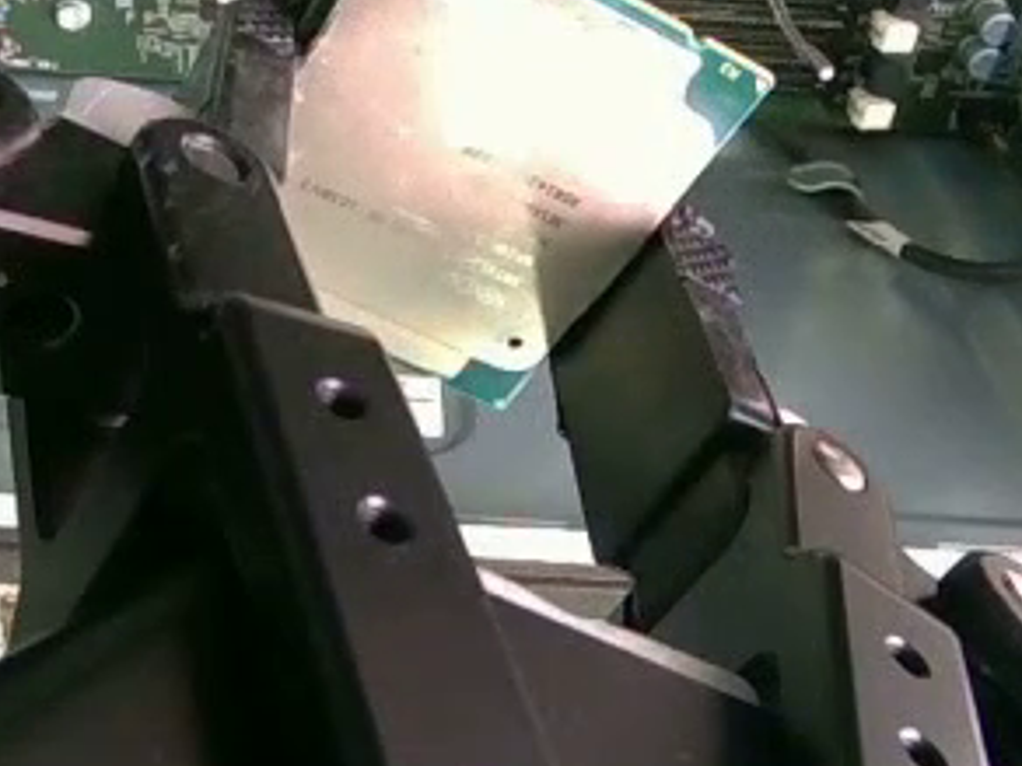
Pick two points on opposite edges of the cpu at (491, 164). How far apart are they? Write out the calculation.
True size: about 4.3 cm
Endpoints: (301, 58), (637, 245)
Size in pixels = sqrt((637 - 301)^2 + (245 - 58)^2) = 385 px
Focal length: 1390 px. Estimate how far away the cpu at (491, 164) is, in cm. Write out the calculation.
Distance from the camera = focal length * true size / size in pixels = 1390 * 4.3 / 385 = 15.5 cm
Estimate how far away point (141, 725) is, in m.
0.070
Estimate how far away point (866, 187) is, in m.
0.324
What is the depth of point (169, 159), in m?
0.115
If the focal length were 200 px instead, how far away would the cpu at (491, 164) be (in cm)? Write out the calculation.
Distance from the camera = focal length * true size / size in pixels = 200 * 4.3 / 385 = 2.2 cm
